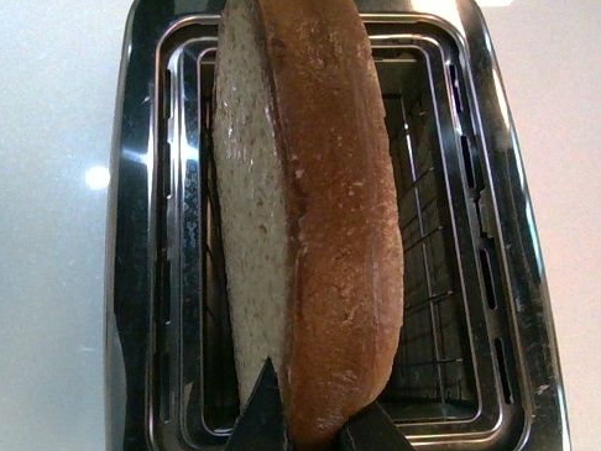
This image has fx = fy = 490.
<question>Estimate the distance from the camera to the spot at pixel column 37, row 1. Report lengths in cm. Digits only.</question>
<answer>41.9</answer>
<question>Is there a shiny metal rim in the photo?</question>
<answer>Yes, there is a shiny metal rim around the slot.</answer>
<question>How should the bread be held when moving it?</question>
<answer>Grip it gently on its flat sides so that it isn't crushed or torn.</answer>
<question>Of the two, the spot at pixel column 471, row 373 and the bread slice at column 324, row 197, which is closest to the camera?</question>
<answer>bread slice at column 324, row 197</answer>
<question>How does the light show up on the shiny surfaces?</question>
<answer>It makes bright glare spots and reflections on them.</answer>
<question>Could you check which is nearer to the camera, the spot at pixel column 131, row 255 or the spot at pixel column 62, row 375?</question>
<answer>spot at pixel column 131, row 255</answer>
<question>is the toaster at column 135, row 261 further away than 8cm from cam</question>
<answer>yes</answer>
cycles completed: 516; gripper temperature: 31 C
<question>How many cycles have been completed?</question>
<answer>516 cycles</answer>
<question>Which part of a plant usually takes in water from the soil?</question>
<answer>The roots</answer>
